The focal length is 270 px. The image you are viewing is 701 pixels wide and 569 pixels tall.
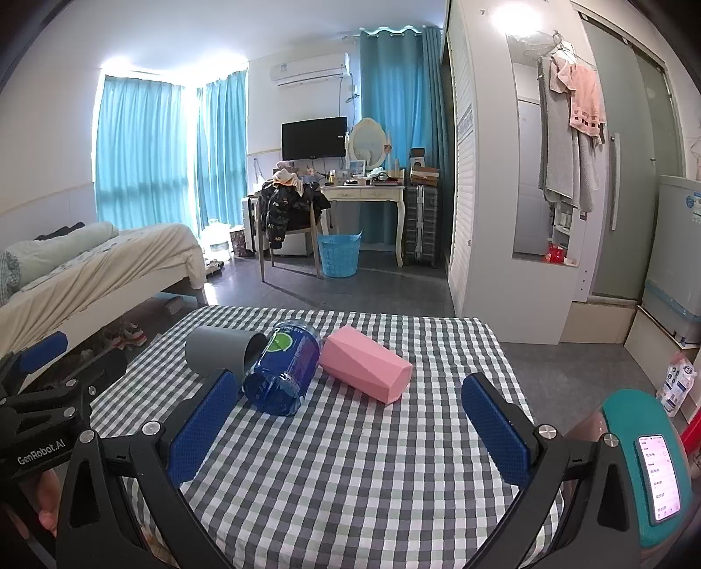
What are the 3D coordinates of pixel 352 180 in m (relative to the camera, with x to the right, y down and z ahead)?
(0.020, -1.025, 2.282)

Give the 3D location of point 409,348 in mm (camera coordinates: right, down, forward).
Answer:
(88, 81, 390)

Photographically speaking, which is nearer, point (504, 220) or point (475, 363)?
point (475, 363)

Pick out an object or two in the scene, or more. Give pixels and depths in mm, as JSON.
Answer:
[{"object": "pink cup", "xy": [366, 366], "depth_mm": 284}, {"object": "blue cup", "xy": [283, 372], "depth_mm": 257}]

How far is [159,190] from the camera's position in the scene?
2575 millimetres

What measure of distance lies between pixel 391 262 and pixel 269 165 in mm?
1802

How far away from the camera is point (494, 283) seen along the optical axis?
1.111 meters

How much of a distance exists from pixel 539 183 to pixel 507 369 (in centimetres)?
103.7

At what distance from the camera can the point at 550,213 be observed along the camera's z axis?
93.26 inches

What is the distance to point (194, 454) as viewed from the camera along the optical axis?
6.3cm

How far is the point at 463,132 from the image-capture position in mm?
1292

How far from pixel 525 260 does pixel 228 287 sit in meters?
2.044

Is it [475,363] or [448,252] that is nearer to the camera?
[475,363]

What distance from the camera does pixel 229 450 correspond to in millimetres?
223

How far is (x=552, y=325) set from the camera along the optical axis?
1106 mm

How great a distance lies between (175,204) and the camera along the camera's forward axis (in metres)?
2.873

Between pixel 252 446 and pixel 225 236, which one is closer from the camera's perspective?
pixel 252 446

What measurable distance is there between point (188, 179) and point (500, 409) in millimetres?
4038
